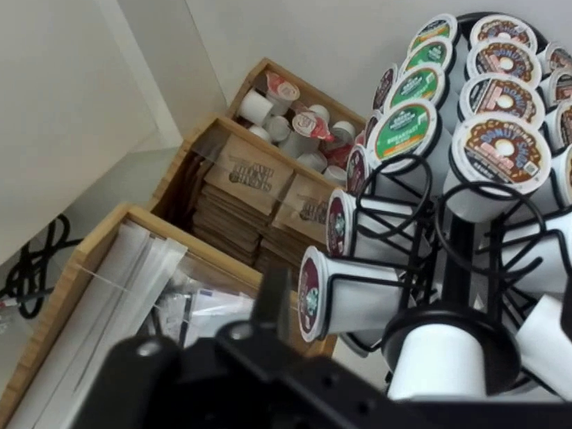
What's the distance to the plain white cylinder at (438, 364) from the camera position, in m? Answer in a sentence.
The camera is separated from the plain white cylinder at (438, 364) by 0.206 meters.
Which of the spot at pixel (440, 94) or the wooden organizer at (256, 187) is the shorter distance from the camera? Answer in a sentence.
Of the spot at pixel (440, 94) and the wooden organizer at (256, 187), the one in front from the camera's view is the spot at pixel (440, 94).
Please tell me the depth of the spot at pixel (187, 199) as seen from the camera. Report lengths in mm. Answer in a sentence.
The spot at pixel (187, 199) appears at a camera distance of 442 millimeters.
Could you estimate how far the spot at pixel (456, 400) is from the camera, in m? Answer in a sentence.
The estimated depth of the spot at pixel (456, 400) from the camera is 0.093 meters.
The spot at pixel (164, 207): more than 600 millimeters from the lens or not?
nope
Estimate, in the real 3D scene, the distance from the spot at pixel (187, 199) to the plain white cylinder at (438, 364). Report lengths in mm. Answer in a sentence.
The real-world distance between the spot at pixel (187, 199) and the plain white cylinder at (438, 364) is approximately 288 millimeters.
